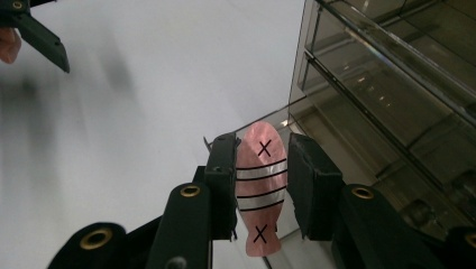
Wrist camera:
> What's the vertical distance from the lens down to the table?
About 6.7 inches
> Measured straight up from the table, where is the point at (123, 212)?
About 0.0 inches
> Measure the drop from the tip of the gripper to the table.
About 2.7 inches
